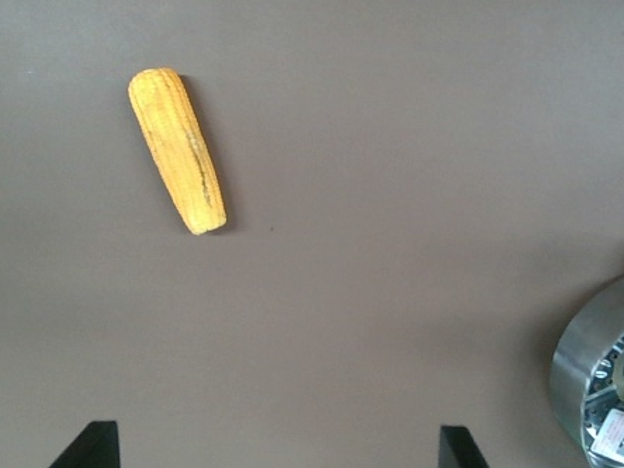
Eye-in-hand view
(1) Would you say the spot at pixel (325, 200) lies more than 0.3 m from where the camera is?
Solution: Yes
